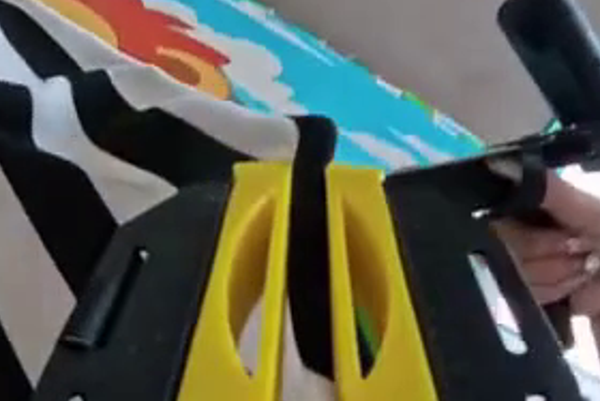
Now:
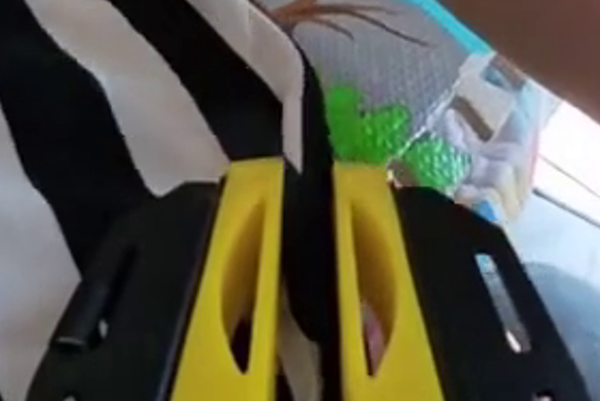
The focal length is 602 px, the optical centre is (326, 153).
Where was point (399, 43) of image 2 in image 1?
hidden
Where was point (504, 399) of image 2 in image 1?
on the gripper
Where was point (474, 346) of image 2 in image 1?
on the gripper
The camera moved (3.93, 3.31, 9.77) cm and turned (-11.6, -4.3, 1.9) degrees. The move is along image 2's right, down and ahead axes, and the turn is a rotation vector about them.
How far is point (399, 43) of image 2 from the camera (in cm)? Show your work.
Same point in image 1: hidden, so can't triangulate
Depth ≈ 34.3 cm
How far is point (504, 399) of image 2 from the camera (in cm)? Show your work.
Same point in image 1: it moves with the camera, so can't triangulate
Depth ≈ 7.3 cm
